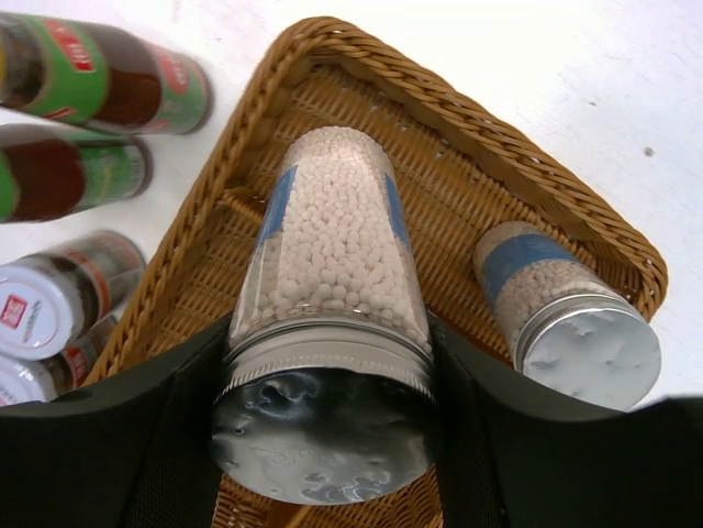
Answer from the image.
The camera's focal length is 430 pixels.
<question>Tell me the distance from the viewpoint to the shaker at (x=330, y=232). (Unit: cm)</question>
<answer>12.3cm</answer>
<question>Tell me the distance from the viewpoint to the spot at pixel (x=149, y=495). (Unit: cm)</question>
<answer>6.7cm</answer>
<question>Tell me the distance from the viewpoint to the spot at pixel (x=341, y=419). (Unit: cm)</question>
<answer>8.8cm</answer>
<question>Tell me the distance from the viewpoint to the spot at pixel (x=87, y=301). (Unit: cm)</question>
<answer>26.6cm</answer>
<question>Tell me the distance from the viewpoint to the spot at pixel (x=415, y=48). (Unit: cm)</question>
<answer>29.0cm</answer>
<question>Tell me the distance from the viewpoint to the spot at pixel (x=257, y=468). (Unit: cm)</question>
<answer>9.7cm</answer>
